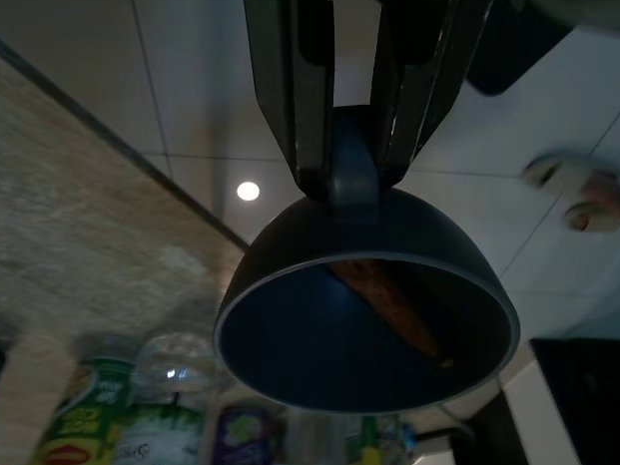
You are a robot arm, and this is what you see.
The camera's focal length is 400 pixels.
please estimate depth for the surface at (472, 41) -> It's about 6.3 cm away.
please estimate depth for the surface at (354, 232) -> It's about 8.4 cm away.
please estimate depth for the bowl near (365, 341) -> It's about 15.8 cm away.
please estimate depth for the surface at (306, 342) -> It's about 15.5 cm away.
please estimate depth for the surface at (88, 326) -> It's about 32.7 cm away.
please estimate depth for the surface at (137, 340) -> It's about 33.9 cm away.
